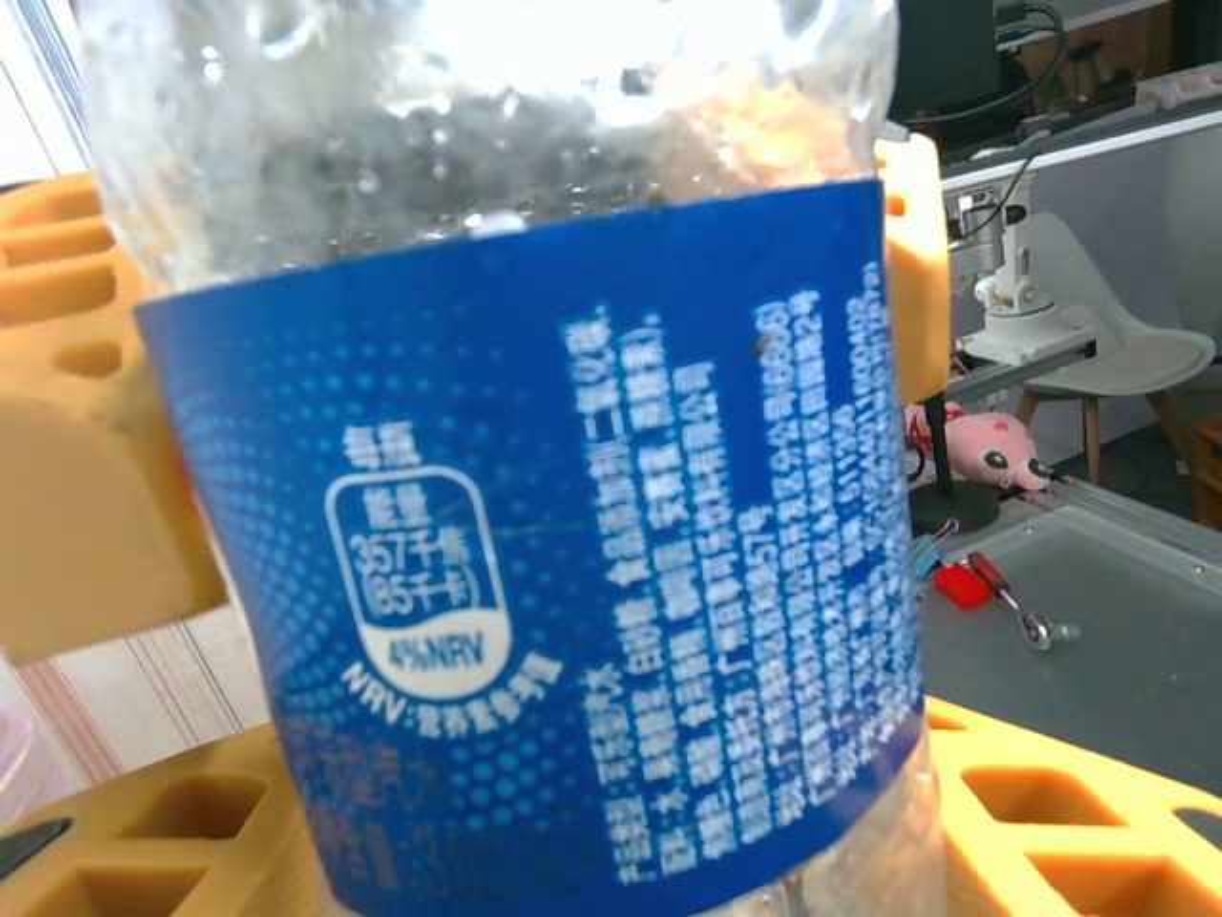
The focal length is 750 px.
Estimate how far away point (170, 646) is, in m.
0.649
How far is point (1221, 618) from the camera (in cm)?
63.8
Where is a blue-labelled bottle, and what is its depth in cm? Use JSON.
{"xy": [516, 329], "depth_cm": 4.7}
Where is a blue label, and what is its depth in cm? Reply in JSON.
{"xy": [554, 488], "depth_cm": 4.9}
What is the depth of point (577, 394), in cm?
4.8
